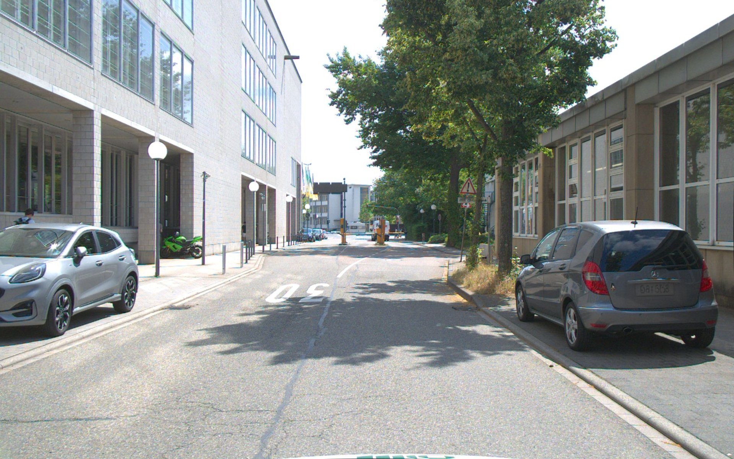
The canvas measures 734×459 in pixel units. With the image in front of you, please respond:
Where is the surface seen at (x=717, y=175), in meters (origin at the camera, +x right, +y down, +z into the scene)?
(6.77, -0.94, 12.13)

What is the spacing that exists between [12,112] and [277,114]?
39.0 m

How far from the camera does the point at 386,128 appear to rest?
1876 inches

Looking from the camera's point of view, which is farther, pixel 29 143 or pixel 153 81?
pixel 153 81

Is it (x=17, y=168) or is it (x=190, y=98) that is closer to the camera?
(x=17, y=168)

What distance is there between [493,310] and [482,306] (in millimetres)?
720

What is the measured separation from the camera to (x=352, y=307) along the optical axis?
39.5 ft

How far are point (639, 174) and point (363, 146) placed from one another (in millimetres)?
39461

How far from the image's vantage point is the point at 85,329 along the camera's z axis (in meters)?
9.12

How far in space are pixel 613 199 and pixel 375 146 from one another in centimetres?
3128

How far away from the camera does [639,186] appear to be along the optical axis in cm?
1457

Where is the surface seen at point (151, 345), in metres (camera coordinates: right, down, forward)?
(-2.95, 1.52, 8.22)

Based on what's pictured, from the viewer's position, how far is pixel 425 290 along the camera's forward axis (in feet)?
51.0

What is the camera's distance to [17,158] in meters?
19.0

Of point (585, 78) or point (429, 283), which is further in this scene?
point (429, 283)

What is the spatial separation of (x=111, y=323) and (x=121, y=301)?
4.12ft

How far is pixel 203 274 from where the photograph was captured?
64.3ft

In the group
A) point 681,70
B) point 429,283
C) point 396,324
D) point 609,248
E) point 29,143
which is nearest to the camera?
point 609,248

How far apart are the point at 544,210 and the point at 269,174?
33.6 m

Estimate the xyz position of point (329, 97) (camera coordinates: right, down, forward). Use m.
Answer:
(-3.31, -9.27, 46.74)

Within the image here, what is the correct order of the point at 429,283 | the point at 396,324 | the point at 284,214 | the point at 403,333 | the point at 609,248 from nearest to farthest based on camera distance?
the point at 609,248, the point at 403,333, the point at 396,324, the point at 429,283, the point at 284,214

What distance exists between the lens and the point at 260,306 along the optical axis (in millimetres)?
12306

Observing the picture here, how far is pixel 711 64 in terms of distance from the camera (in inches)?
449
